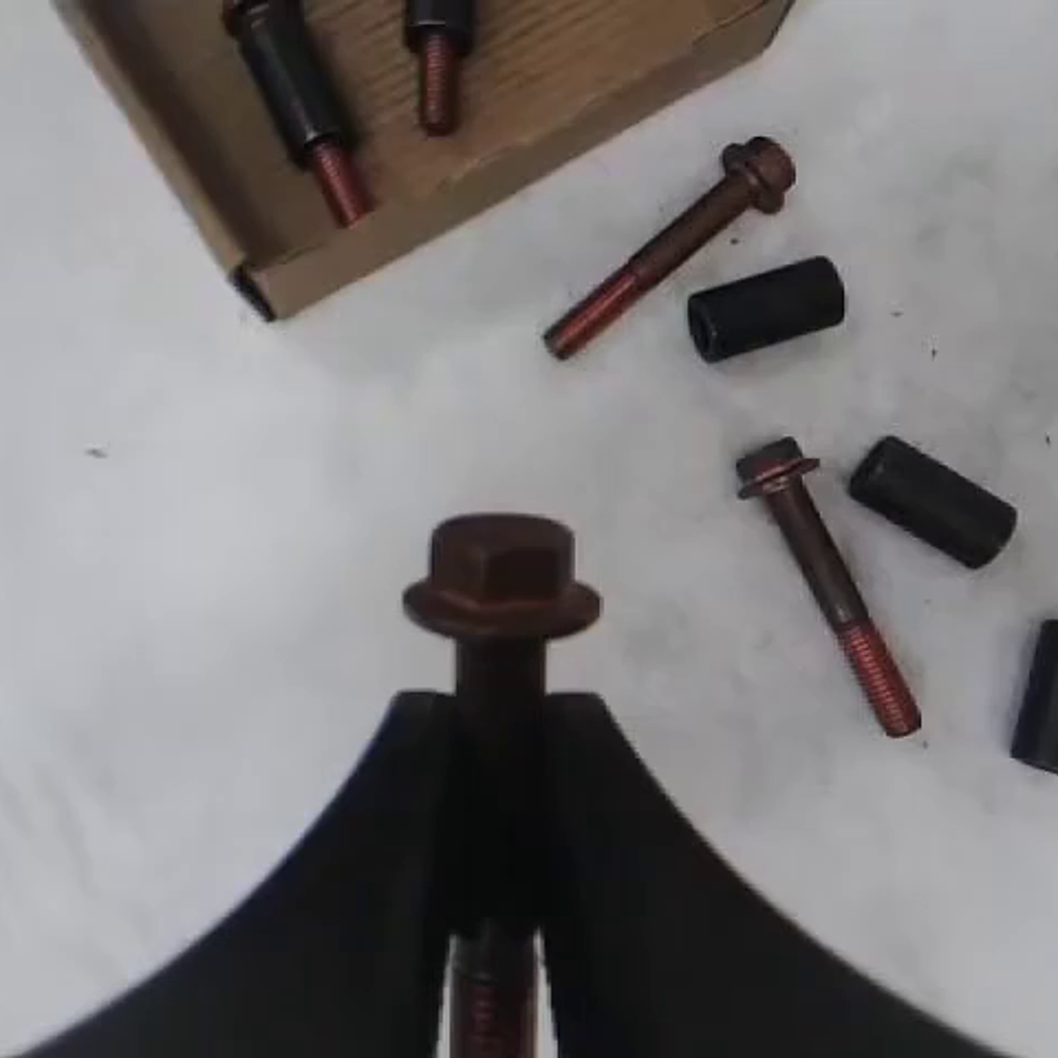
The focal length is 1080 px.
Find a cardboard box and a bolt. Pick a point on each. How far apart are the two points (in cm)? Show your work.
Cardboard box: pixel (560, 71), depth ≈ 27.8 cm
Bolt: pixel (772, 472), depth ≈ 25.3 cm
Difference in the image plane ≈ 11.3 cm
Depth difference = 27.8 − 25.3 = 2.5 cm
Total distance = √(difference in the image plane² + depth difference²) = √(11.3² + 2.5²) = 11.6 cm
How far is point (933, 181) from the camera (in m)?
0.277
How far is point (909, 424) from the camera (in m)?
0.269
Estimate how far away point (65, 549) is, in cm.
26.3
